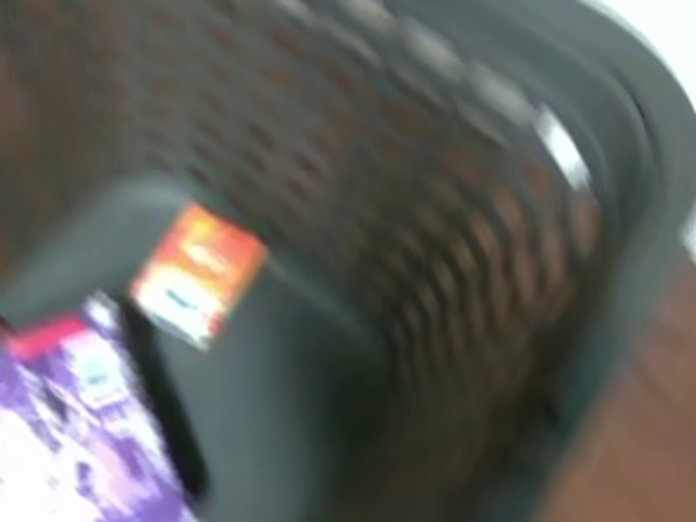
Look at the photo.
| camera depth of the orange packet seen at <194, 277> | 18 inches |
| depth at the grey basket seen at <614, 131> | 12 inches |
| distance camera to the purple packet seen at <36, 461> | 14 inches |
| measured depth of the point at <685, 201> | 11 inches |
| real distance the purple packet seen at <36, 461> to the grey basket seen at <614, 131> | 12 inches |
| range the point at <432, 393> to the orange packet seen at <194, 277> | 6 inches |
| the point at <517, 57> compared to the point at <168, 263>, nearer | The point at <517, 57> |
